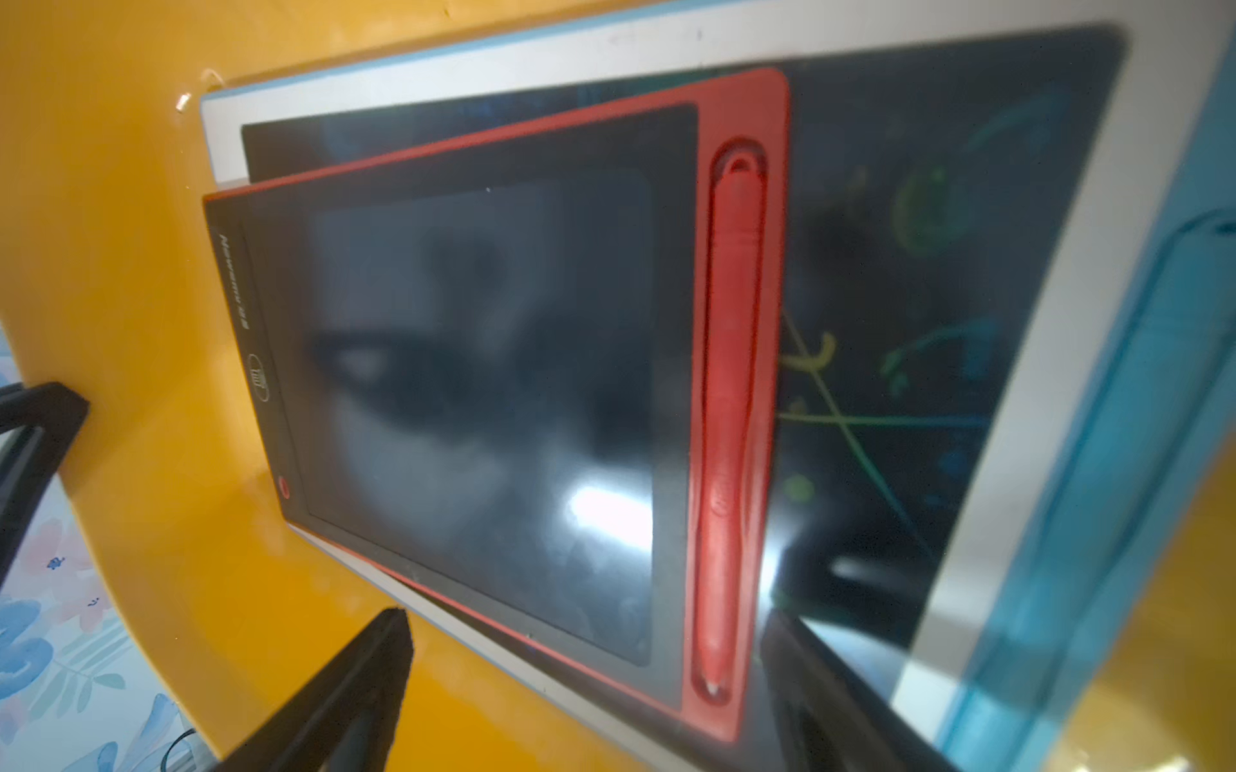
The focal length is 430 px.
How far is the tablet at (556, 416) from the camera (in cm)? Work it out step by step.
Real size ≈ 13.7 cm
Endpoints: (492, 130), (618, 688)
Apparent size = √((618 − 492)² + (688 − 130)²) = 572 px
Depth = focal length × real size / apparent size = 430 × 13.7 / 572 = 10.3 cm
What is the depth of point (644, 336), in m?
0.089
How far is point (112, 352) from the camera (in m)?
0.177
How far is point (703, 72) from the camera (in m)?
0.075
